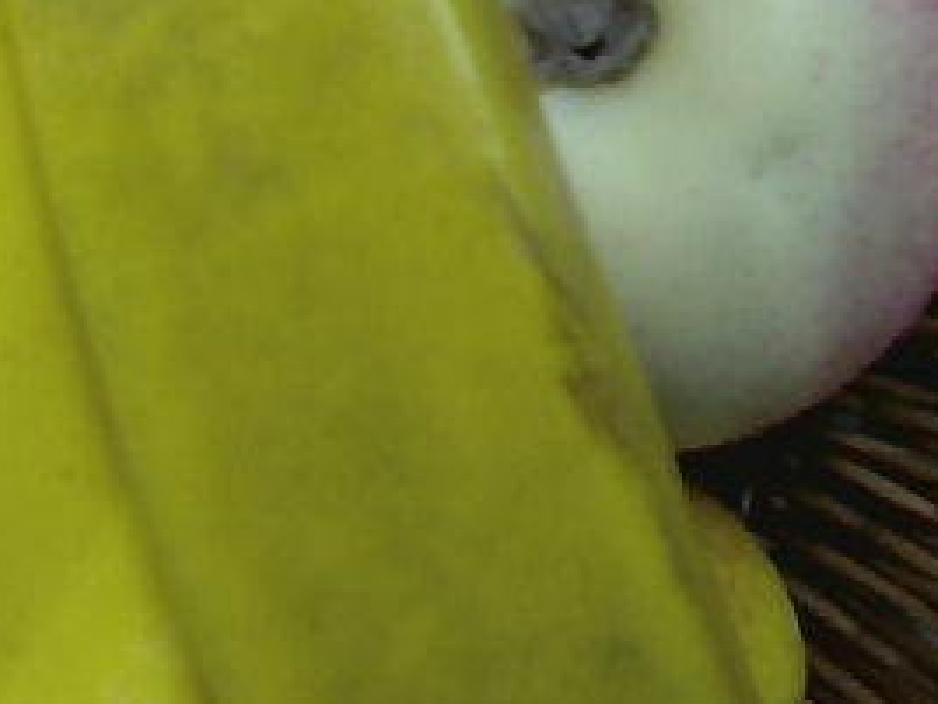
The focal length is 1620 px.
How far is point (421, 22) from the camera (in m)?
0.116
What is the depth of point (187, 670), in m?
0.118
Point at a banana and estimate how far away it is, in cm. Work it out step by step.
Position in the image: (386, 425)
Edges: (78, 314), (546, 137)
Apparent size = √((546 − 78)² + (314 − 137)²) = 500 px
Actual size ≈ 3.7 cm
Distance from the camera = focal length × actual size / apparent size = 1620 × 3.7 / 500 = 12.0 cm
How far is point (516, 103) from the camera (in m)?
0.118
